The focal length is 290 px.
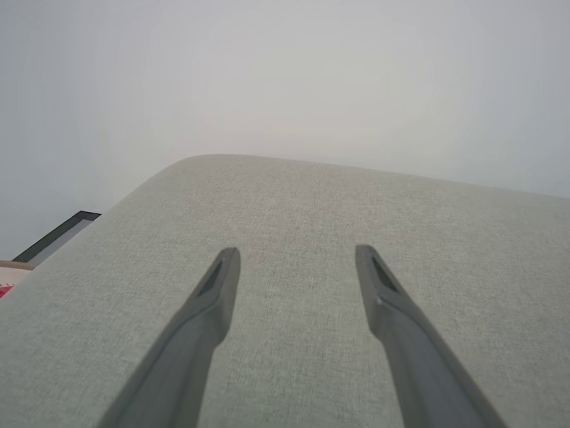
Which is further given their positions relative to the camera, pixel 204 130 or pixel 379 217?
pixel 204 130

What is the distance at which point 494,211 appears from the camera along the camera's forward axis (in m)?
0.342

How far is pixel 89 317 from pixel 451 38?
677 mm

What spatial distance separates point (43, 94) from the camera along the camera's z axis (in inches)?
29.86

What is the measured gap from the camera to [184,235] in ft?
1.000

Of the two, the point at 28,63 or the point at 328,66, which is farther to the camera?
the point at 28,63

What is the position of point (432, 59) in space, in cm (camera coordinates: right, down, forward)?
(28.2, -29.5, 54.4)

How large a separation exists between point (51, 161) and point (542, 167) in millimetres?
1258

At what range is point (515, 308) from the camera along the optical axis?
0.219m

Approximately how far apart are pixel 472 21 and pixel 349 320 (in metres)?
0.587

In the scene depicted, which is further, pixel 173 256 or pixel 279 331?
pixel 173 256

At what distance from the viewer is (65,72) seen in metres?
0.714

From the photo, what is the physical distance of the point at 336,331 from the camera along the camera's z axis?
0.208 meters

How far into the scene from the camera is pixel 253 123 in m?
0.688

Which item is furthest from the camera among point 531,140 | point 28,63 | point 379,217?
point 28,63

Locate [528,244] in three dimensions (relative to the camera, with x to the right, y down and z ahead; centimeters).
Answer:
(25.8, 3.2, 28.6)

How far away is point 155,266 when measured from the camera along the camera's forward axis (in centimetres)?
26.9

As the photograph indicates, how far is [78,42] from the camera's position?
66.9 cm

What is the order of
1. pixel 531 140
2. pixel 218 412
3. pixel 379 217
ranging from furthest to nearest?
pixel 531 140 → pixel 379 217 → pixel 218 412

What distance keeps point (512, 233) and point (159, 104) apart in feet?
2.423

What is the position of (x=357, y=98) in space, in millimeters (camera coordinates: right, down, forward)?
(152, -242, 611)

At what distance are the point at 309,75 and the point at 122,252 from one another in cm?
49.9

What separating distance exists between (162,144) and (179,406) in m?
0.794
